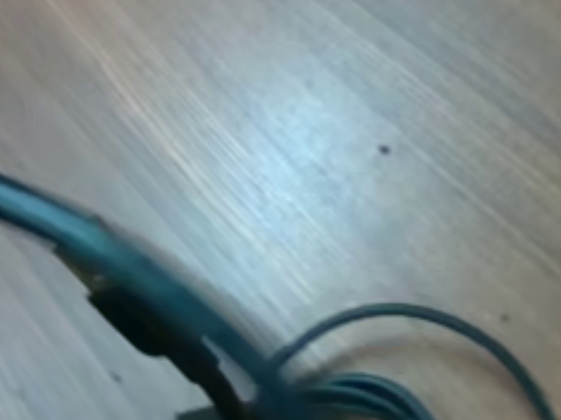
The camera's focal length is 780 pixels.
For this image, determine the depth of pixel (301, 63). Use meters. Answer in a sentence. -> From the lens, pixel (301, 63) is about 0.432 m away.
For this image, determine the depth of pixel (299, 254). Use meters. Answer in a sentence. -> From the lens, pixel (299, 254) is about 0.378 m away.
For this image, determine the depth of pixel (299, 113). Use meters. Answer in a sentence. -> From the lens, pixel (299, 113) is about 0.417 m away.
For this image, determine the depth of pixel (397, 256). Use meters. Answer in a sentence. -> From the lens, pixel (397, 256) is about 0.365 m away.
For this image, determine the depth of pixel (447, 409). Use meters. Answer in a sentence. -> From the lens, pixel (447, 409) is about 0.326 m away.
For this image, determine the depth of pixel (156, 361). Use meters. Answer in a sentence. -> From the lens, pixel (156, 361) is about 0.371 m away.
